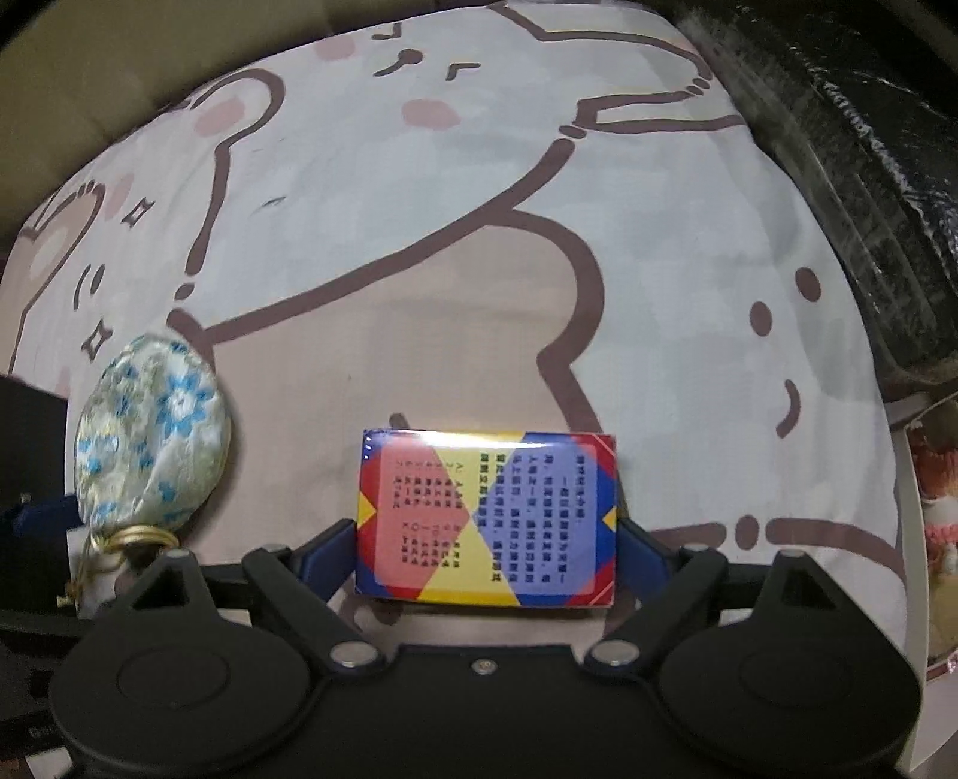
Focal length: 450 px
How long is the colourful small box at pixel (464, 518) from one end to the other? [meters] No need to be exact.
Approximately 0.08 m
